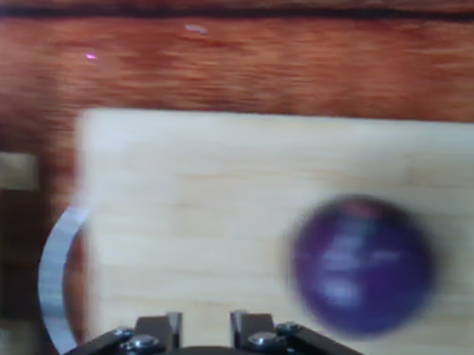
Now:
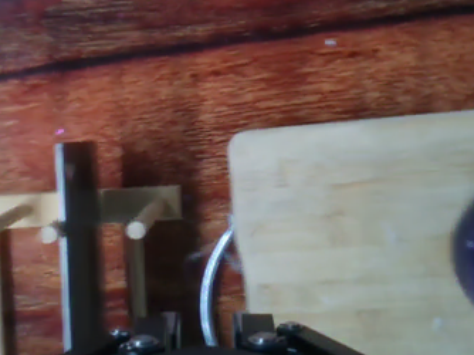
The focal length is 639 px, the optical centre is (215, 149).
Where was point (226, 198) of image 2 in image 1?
[72, 174]
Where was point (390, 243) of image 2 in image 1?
[228, 239]
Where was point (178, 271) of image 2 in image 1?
[18, 240]
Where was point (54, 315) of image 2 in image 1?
out of view
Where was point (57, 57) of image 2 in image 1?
out of view
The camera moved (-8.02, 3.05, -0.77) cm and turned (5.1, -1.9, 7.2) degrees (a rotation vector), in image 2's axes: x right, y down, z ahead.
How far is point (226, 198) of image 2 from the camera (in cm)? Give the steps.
In image 1: (72, 174)
Lens distortion: small
With the camera's turn undone = (72, 174) rotated by (-5.1, 1.9, -7.2) degrees = (101, 247)
Parallax in x = 101 - 226 = -125 px
Pixels from centre = 101 - 215 = -114 px
Depth = (focal length · move right - pixels from centre · move ahead) / parallax = (639 · (-8.02) - (-114) · (-0.77)) / (-125) = (-5124.78 - 87.78) / (-125) = -5212.56 / (-125) = 41.7 cm
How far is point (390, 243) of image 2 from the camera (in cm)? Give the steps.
In image 1: (228, 239)
Lens distortion: small
With the camera's turn undone = (228, 239) rotated by (-5.1, 1.9, -7.2) degrees = (265, 294)
Parallax in x = 265 - 390 = -125 px
Pixels from centre = 265 - 215 = 50 px
Depth = (focal length · move right - pixels from centre · move ahead) / parallax = (639 · (-8.02) - 50 · (-0.77)) / (-125) = (-5124.78 - (-38.5)) / (-125) = -5086.28 / (-125) = 40.7 cm
